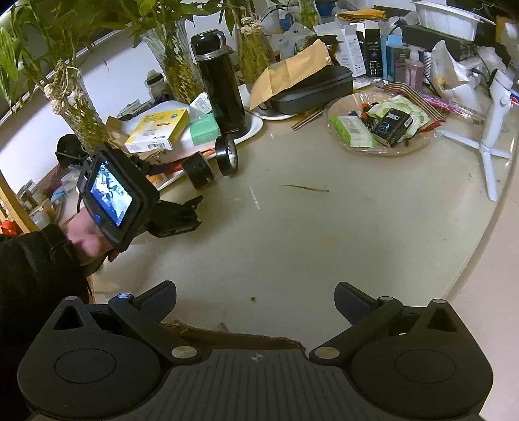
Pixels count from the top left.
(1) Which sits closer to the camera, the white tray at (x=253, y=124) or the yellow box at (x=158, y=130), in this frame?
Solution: the yellow box
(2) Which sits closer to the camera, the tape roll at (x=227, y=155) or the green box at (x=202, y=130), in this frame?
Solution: the tape roll
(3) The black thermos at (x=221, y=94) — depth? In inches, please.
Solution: ~16.6in
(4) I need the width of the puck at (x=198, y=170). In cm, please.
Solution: ~4.0cm
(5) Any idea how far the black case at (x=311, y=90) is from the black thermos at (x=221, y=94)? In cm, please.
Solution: ~18.4cm
